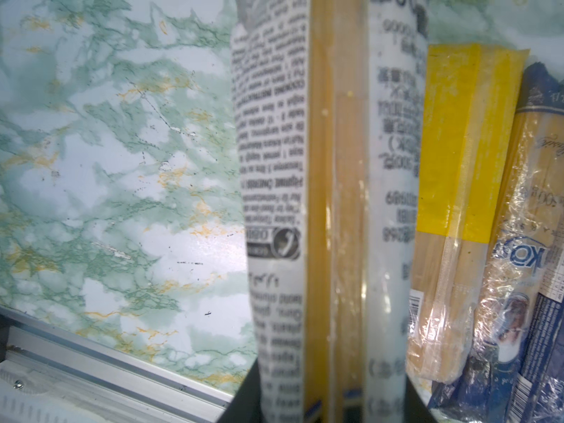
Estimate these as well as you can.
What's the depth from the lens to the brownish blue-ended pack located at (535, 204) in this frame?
The camera sees the brownish blue-ended pack located at (535, 204) at a depth of 15.5 centimeters.

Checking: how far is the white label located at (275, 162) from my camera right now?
The white label located at (275, 162) is at a depth of 5.7 centimeters.

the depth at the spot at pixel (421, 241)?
Relative to the camera, the spot at pixel (421, 241) sits at a depth of 17.7 centimeters.

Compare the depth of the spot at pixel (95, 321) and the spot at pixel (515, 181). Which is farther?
For the spot at pixel (95, 321) versus the spot at pixel (515, 181), the deeper object is the spot at pixel (95, 321).

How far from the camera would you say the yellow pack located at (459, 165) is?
The distance from the camera to the yellow pack located at (459, 165) is 16.2 centimeters.

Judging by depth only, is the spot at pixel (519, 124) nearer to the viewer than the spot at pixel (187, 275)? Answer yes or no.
Yes.

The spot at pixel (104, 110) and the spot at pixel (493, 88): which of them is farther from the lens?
Of the spot at pixel (104, 110) and the spot at pixel (493, 88), the one sitting further away is the spot at pixel (104, 110).

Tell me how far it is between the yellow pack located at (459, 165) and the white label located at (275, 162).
In the real scene, the yellow pack located at (459, 165) and the white label located at (275, 162) are separated by 17.3 centimeters, point to point.

